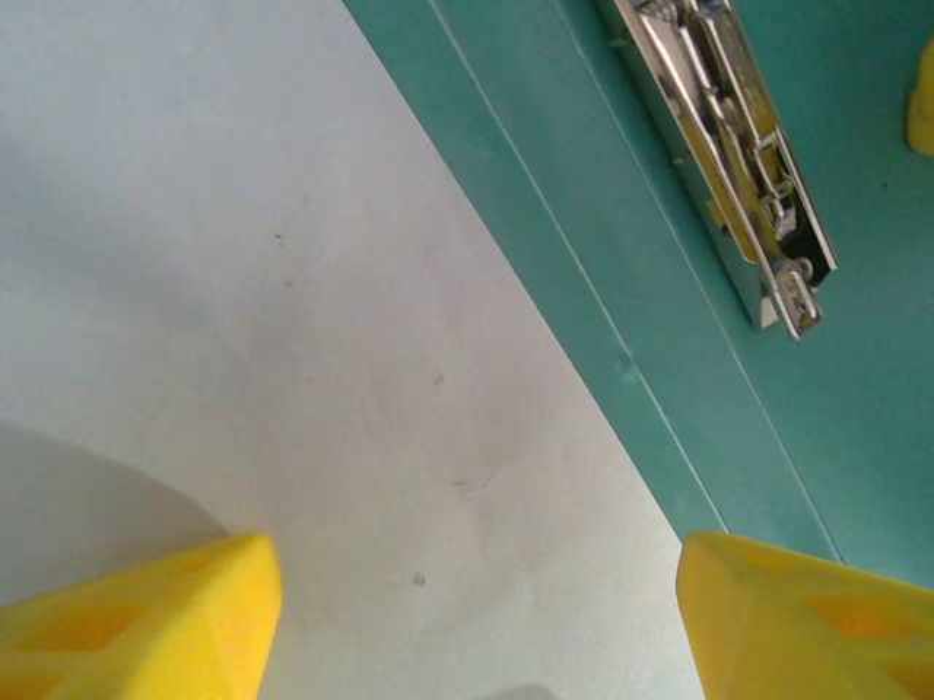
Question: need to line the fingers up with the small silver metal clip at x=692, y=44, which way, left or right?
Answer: right

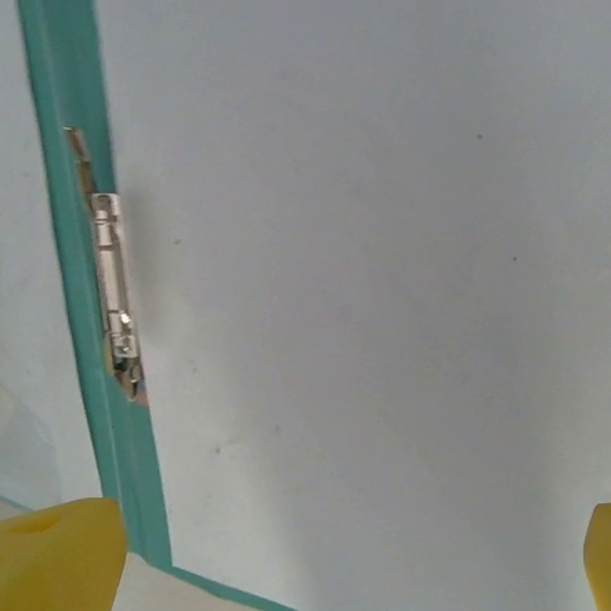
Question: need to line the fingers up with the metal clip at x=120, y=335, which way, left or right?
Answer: left

